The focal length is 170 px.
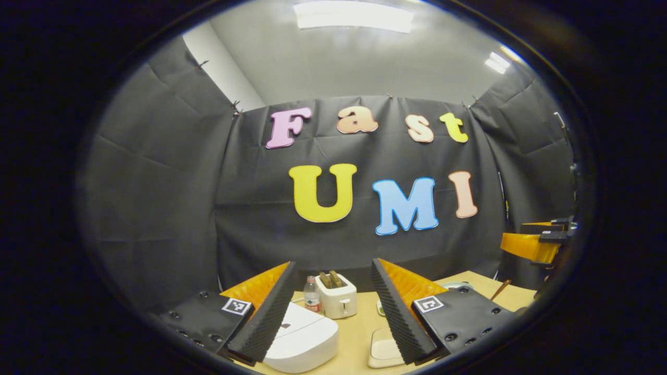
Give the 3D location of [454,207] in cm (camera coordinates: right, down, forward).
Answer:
(62.9, 11.0, 69.9)

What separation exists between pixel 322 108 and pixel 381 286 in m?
1.118

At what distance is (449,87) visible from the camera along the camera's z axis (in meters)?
1.472

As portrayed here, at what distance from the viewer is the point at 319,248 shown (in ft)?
2.430

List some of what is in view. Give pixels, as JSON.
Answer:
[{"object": "water bottle", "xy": [312, 296]}]

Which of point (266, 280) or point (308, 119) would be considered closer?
point (266, 280)

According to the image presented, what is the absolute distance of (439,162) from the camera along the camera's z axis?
77.3 centimetres

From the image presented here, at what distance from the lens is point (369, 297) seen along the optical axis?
518mm

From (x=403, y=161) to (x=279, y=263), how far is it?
87.2cm

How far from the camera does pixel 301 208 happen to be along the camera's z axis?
784mm

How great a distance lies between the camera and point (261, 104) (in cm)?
238.4

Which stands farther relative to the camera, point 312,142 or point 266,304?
point 312,142

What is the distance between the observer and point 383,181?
77.7 cm

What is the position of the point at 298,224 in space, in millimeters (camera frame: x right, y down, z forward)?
(-172, 198, 780)

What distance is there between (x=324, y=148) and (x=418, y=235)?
70.1cm

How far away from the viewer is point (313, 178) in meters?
0.819

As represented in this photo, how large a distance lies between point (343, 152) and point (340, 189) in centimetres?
23.1

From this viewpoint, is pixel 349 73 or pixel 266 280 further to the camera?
pixel 349 73
